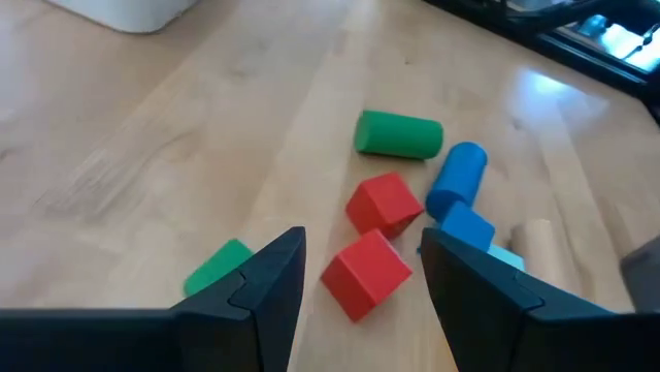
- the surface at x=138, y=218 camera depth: 17 centimeters
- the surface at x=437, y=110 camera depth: 32 centimeters
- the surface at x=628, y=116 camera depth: 46 centimeters
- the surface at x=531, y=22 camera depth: 48 centimeters
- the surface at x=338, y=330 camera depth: 17 centimeters
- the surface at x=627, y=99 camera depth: 50 centimeters
